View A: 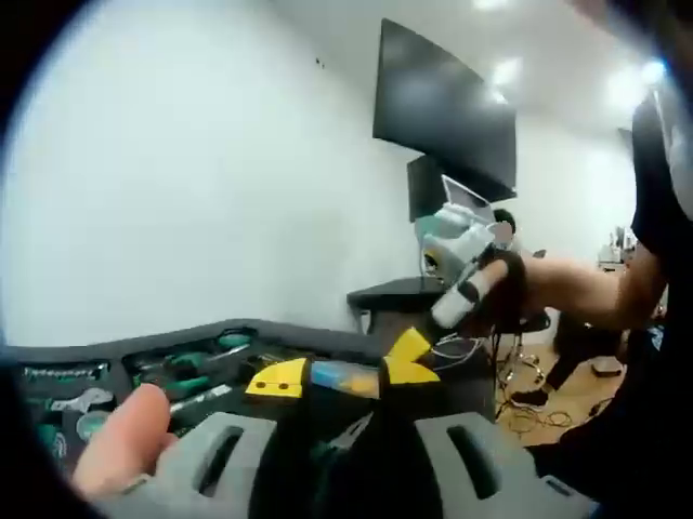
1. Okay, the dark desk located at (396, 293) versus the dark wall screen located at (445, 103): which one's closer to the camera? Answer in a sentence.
That's the dark wall screen.
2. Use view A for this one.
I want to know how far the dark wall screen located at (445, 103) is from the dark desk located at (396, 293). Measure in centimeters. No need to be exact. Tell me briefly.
Around 90cm, point to point.
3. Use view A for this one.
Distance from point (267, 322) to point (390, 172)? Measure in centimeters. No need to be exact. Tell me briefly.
Estimated: 161cm.
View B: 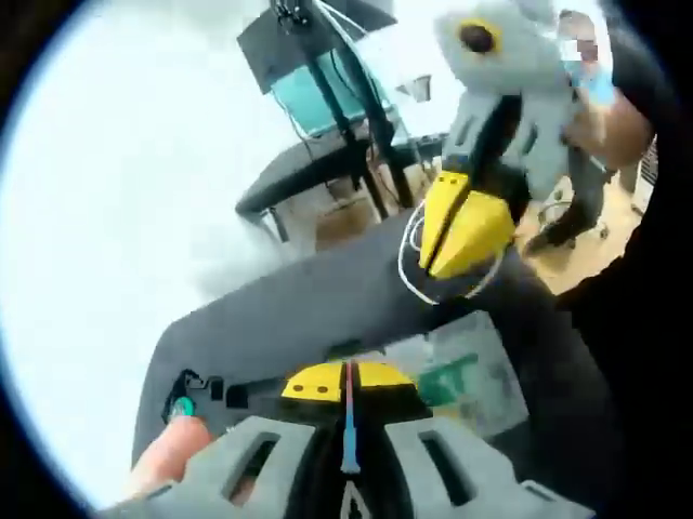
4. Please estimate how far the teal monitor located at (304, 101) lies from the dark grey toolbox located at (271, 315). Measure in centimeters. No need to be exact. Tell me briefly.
Approximately 72cm.
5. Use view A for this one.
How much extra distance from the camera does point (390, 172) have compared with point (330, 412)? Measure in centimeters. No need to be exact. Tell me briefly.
Close to 163cm.
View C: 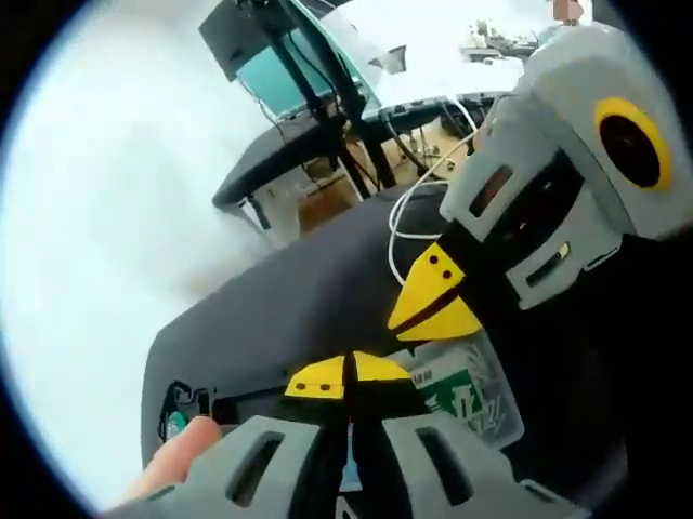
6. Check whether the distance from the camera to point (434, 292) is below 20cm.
yes
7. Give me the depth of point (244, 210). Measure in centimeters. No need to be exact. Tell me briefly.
Close to 102cm.
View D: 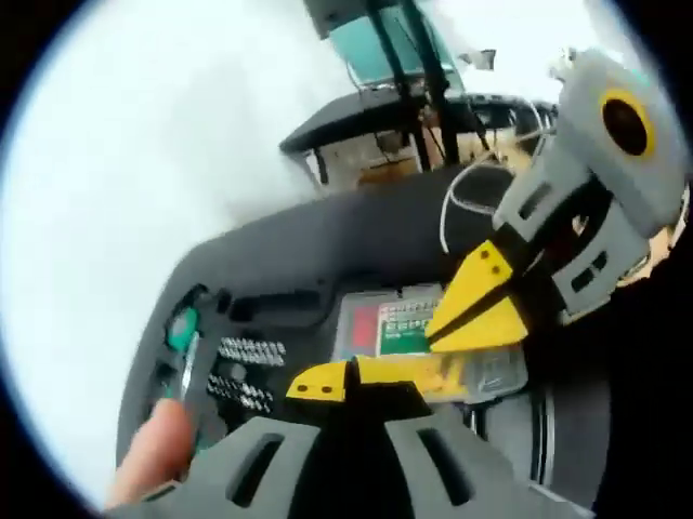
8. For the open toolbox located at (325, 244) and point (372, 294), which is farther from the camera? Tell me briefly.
The open toolbox located at (325, 244), I'd say.
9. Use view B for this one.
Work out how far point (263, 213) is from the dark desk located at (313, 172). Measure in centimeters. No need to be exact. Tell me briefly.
approx 39cm
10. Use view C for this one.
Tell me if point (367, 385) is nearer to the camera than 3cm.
no
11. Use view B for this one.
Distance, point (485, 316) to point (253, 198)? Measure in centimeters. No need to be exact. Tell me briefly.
Just about 102cm.
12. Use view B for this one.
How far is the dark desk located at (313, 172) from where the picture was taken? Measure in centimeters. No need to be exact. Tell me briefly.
Depth: 84cm.
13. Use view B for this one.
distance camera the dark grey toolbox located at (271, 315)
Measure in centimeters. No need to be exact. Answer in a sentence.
It's roughly 26cm from the lens.
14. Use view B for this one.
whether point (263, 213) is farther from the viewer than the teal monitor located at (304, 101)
yes
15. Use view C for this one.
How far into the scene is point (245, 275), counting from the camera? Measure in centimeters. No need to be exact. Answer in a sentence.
The depth is 31cm.
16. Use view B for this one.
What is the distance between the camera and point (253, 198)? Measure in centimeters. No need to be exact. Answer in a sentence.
Its depth is about 94cm.
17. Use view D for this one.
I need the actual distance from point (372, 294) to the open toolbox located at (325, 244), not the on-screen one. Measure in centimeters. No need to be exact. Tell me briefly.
Best guess: 10cm.
